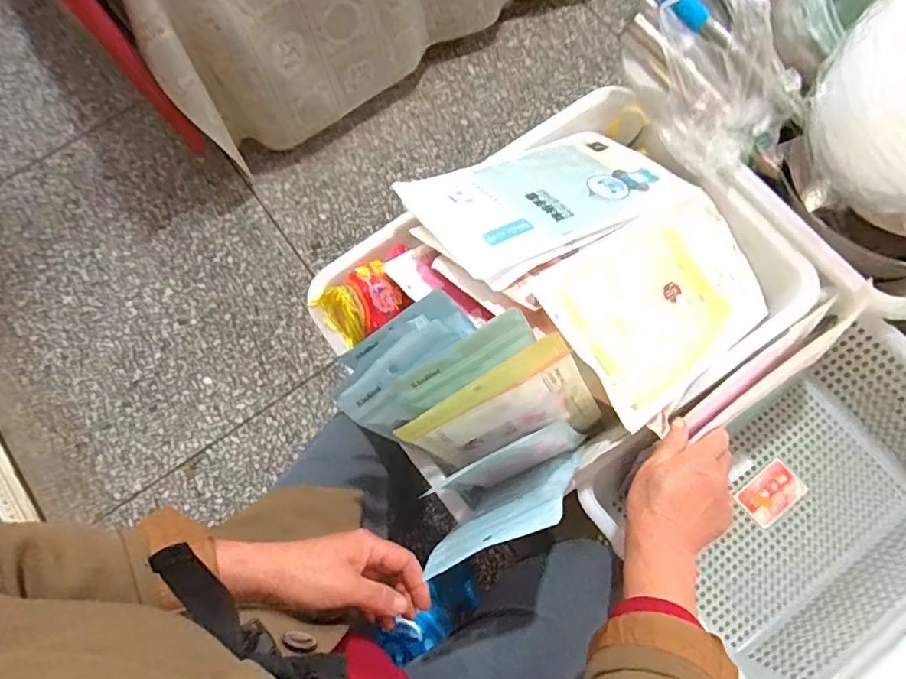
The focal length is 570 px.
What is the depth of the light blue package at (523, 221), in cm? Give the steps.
Opposite edges: (442, 249), (686, 183)
Real span ≈ 26.6 cm
Span in the image = √((686 - 442)² + (249 - 183)²) = 253 px
Distance = focal length · real span / span in the image = 570 · 26.6 / 253 = 59.9 cm
